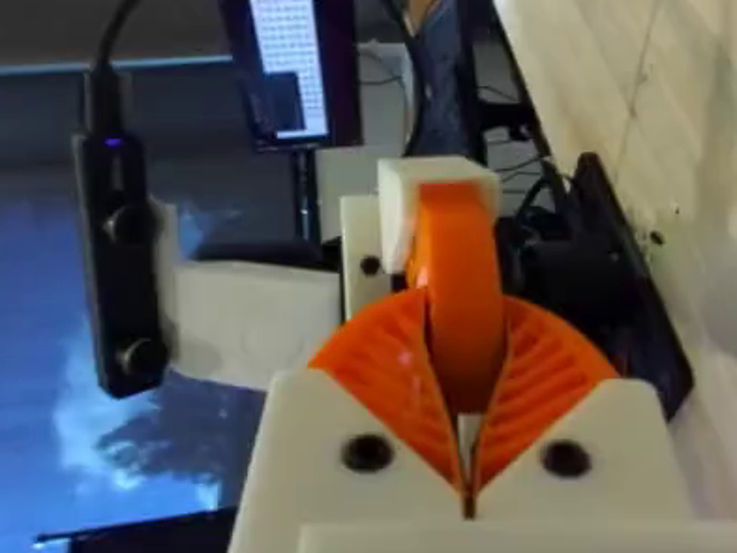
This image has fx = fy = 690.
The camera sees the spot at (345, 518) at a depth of 4.9in.
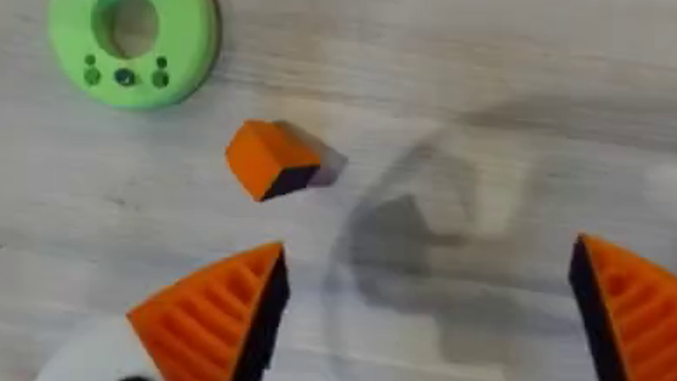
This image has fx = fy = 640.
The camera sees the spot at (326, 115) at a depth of 14.4in.
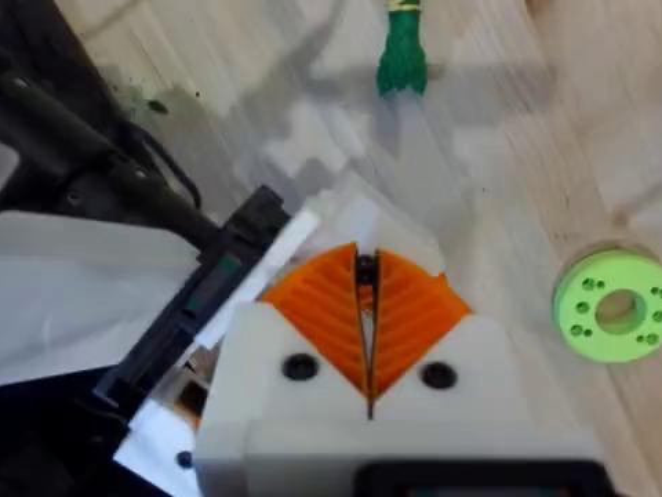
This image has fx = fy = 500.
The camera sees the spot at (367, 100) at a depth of 14.1in.
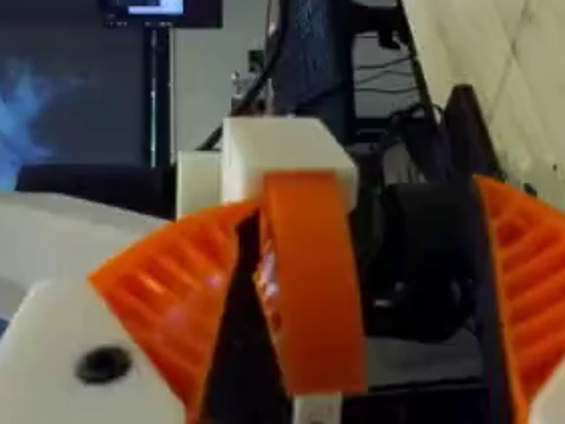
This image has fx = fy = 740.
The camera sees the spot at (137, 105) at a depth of 100.3in.
